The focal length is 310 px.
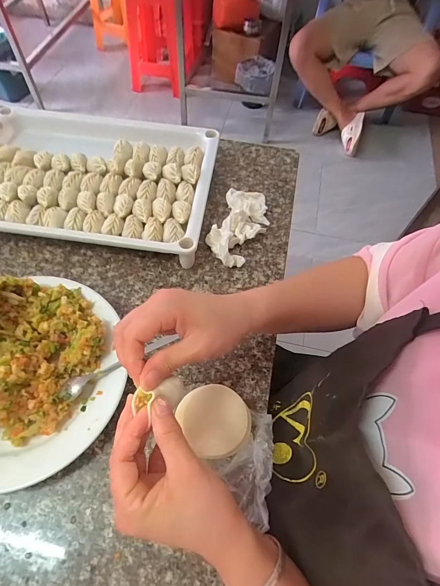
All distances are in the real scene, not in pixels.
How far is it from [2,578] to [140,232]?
1.321 ft

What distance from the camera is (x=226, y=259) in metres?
0.443

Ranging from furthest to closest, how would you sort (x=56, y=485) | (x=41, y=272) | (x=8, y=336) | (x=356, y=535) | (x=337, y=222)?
(x=337, y=222), (x=41, y=272), (x=8, y=336), (x=56, y=485), (x=356, y=535)

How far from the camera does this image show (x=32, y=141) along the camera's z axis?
57.1 cm

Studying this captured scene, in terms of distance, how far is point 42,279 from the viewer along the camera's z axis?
39.3cm

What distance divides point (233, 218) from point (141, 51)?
2.187 metres

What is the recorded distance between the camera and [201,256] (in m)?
0.465

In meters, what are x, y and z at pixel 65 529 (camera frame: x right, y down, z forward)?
(-0.152, 0.233, 0.267)

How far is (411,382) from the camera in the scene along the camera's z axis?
222 mm

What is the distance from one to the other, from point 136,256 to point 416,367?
1.207 ft

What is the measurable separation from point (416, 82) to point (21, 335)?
2.002 m

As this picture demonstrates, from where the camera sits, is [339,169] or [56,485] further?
[339,169]

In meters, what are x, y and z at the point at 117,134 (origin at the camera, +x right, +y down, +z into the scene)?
(-0.178, -0.266, 0.566)

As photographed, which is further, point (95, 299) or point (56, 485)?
point (95, 299)

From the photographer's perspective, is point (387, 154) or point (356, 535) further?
point (387, 154)

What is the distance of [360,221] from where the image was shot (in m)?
1.568

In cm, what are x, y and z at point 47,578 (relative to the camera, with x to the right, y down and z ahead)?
(-16.0, 26.4, 24.5)

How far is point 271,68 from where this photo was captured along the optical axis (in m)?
1.907

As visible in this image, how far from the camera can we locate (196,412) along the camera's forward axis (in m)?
0.301

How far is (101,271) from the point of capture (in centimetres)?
43.9

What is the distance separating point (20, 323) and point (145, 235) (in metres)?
0.189

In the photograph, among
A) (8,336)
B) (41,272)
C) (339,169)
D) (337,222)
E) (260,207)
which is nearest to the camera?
(8,336)

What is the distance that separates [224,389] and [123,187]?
13.24 inches
